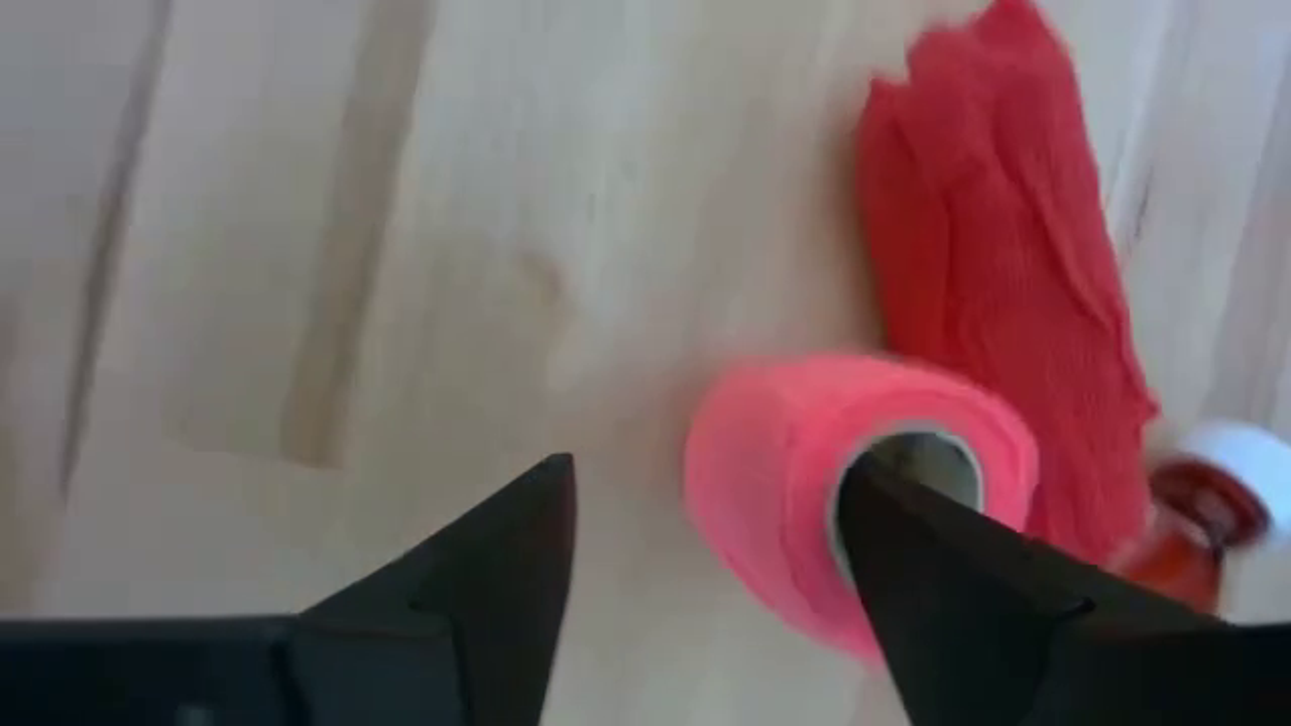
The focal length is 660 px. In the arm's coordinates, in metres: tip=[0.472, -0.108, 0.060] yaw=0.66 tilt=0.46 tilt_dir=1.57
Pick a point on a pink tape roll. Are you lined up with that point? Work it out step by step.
Pink tape roll: at (795, 414)
Going straight down, the gripper lands at: (647, 457)
Gap right in the image ≈ 0.016 m
Gap up in the image ≈ 0.012 m
Image right, in the arm's axes = (cos(yaw), sin(yaw)) = (cos(0.66), sin(0.66)) = (0.790, 0.613)
Image up, in the arm's axes = (-sin(yaw), cos(yaw)) = (-0.613, 0.790)
Move = gap right × image right + gap up × image up = 0.016 × (0.790, 0.613) + 0.012 × (-0.613, 0.790) = (0.005, 0.019) m
New position = tip + move = (0.472, -0.108) + (0.005, 0.019) = (0.477, -0.089) m
Length of the move = √(0.005² + 0.019²) = 0.01965 m
Lined up (within 0.02 m)? 0.01965 < 0.02, so yes
